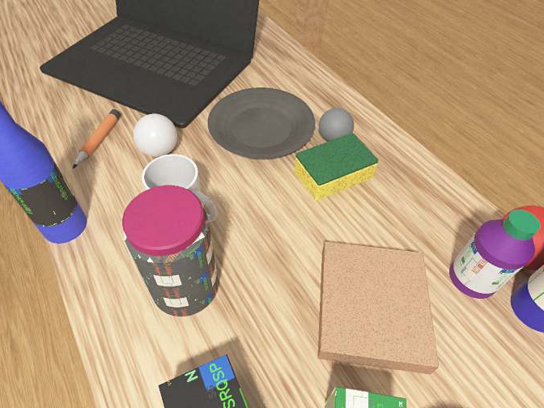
<question>What distance separates the bottle @ (495, 254) from the camera (cm)?</question>
<answer>43.6 cm from the camera.</answer>
<question>What's the distance to the box @ (376, 308) from the camera position (cm)?</question>
<answer>About 45.6 cm.</answer>
<question>How big is the depth gap between the sponge @ (334, 166) and the jar @ (172, 248) (cm)?</question>
<answer>Roughly 22.0 cm farther from the camera.</answer>
<question>Which one is closer to the lens, the spot at pixel (331, 189) or the spot at pixel (385, 404), in this image?</question>
<answer>The nearer one is the spot at pixel (385, 404).</answer>
<question>How far is the spot at pixel (471, 120) from me, looking through this camera (cm)?</question>
<answer>About 179.9 cm.</answer>
<question>What's the distance from my viewpoint to the spot at pixel (44, 64) (cm)?</question>
<answer>The spot at pixel (44, 64) sits about 76.4 cm away.</answer>
